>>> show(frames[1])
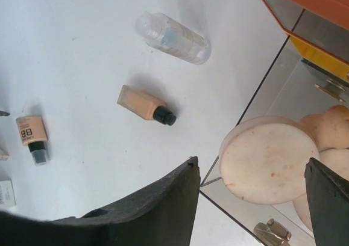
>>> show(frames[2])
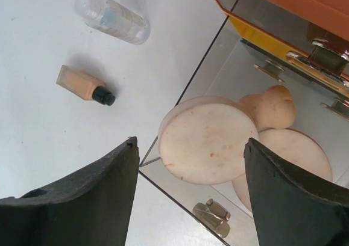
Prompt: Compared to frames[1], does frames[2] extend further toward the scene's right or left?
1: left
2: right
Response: 2

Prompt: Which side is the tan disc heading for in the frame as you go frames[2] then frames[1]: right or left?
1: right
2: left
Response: 1

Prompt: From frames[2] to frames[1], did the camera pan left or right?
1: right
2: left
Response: 2

